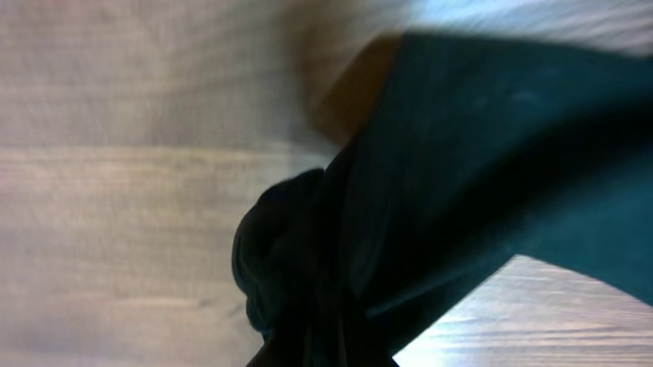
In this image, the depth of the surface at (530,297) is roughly 0.263 meters.
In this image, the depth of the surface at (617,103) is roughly 0.180 meters.
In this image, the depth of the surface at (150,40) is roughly 0.196 meters.
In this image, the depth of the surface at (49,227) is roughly 0.296 meters.
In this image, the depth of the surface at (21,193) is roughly 0.278 meters.
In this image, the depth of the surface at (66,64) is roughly 0.212 meters.
